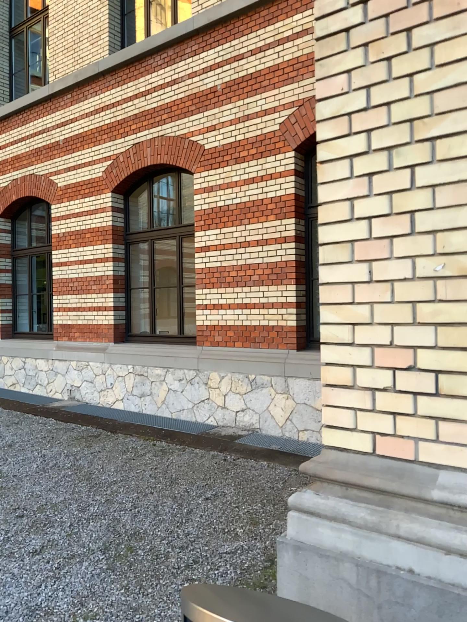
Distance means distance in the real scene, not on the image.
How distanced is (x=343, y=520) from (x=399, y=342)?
0.59 meters

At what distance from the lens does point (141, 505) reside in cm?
396

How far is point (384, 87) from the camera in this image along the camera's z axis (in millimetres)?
1613

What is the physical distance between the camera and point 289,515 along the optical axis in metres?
1.74

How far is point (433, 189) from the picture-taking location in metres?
1.53

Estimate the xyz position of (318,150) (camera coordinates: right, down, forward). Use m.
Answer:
(0.30, -0.54, 1.78)

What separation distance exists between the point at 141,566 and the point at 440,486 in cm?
224

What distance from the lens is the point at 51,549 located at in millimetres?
3314

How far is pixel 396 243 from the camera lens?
1.60 m

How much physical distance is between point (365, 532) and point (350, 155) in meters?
1.20

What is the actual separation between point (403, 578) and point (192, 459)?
12.1 feet

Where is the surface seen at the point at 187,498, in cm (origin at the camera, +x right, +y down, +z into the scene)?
(-36, 155, 409)

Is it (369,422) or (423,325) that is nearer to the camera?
(423,325)

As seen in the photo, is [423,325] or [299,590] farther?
[299,590]

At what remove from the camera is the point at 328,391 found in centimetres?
177

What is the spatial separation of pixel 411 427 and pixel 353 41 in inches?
49.7

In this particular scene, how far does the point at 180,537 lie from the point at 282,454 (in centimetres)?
164

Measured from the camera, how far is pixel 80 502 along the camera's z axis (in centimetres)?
403

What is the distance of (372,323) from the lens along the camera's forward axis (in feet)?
5.45

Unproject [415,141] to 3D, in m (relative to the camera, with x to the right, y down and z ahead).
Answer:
(0.56, -0.50, 1.56)
